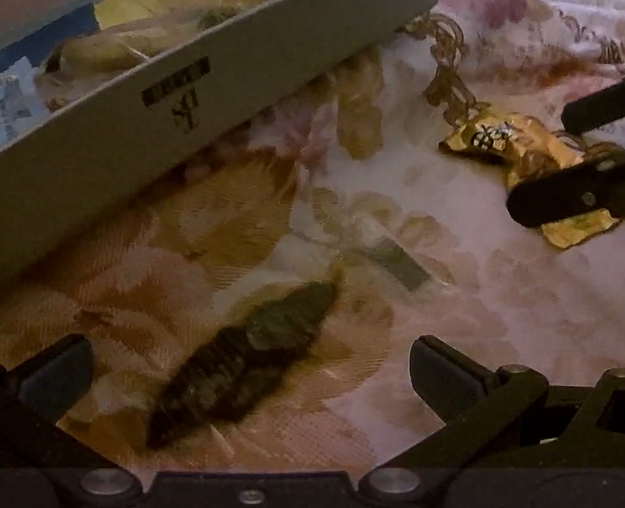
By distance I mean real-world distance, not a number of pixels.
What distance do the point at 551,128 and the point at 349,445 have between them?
0.687 ft

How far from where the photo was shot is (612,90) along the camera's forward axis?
209 mm

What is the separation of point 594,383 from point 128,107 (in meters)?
0.177

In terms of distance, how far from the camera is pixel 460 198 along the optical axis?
22.3cm

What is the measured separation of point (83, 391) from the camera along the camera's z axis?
0.118 meters

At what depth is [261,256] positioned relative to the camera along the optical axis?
0.181 m

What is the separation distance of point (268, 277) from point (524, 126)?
0.566ft

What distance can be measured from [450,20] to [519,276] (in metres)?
0.153

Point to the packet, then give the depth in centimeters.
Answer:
(509, 147), 23.6 centimeters

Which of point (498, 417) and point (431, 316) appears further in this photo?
point (431, 316)

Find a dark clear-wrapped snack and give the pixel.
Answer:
[246,354]

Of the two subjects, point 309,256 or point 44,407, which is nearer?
point 44,407

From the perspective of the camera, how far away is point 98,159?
12.0 cm

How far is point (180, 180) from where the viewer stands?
0.159 m

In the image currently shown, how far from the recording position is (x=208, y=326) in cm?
16.6

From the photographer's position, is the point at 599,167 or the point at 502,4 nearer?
the point at 599,167

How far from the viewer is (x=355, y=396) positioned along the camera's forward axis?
6.28 inches

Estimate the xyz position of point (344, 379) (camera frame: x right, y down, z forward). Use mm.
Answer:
(11, 42, 163)

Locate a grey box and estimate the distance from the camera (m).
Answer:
(88,137), 0.114 m

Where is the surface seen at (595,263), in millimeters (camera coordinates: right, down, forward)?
(125, 6, 190)
